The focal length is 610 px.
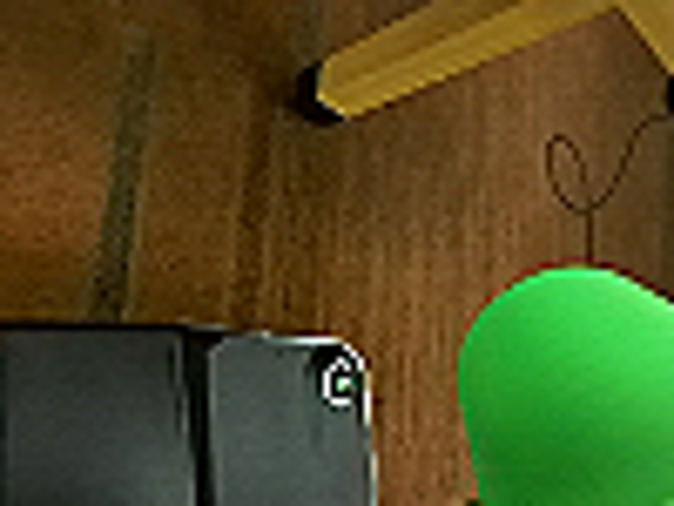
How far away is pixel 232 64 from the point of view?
3.441 feet

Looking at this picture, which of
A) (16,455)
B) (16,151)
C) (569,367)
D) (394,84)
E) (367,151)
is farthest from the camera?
(367,151)

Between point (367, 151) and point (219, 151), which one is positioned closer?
point (219, 151)

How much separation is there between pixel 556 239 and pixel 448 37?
104.6 cm

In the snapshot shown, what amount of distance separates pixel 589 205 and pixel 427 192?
2.674 feet

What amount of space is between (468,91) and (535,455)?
1418 millimetres

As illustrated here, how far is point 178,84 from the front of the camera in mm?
981

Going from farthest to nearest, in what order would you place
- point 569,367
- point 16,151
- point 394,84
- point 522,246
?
point 522,246
point 394,84
point 16,151
point 569,367

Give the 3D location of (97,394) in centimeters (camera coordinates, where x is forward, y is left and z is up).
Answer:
(57.9, 21.7, -13.0)

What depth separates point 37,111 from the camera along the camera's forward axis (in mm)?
840

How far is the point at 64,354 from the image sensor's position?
1.863 ft

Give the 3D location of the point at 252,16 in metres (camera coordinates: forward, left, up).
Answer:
(1.086, 0.142, 0.407)

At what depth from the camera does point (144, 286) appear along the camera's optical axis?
2.985 ft

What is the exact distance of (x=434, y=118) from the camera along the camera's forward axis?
140.1cm

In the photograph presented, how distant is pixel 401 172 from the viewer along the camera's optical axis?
51.59 inches

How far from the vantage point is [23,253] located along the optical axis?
31.92 inches

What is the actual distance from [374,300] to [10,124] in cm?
68.0

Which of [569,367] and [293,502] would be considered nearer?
[569,367]

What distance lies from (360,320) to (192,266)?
37.0 cm

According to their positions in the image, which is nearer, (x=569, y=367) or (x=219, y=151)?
(x=569, y=367)

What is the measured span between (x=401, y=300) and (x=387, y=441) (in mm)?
288

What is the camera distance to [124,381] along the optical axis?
595mm

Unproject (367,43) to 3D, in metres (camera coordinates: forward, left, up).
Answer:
(0.984, -0.051, 0.332)
